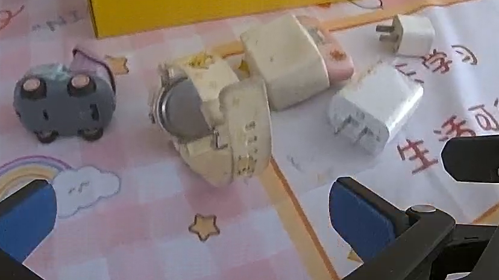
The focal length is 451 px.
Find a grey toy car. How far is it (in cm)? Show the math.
Location: (64, 103)
Opposite edges: (51, 64), (86, 140)
Size in the image = sqrt((86 - 51)^2 + (140 - 64)^2) = 84 px
True size ≈ 5.2 cm
Depth = focal length * true size / size in the image = 451 * 5.2 / 84 = 27.9 cm
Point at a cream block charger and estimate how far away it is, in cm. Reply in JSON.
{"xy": [284, 60], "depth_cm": 28.1}
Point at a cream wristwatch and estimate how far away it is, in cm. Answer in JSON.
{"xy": [211, 117], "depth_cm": 20.2}
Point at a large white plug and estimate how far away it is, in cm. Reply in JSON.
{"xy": [374, 108], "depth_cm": 25.4}
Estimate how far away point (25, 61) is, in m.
0.331
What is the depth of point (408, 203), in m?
0.234
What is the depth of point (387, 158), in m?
0.260
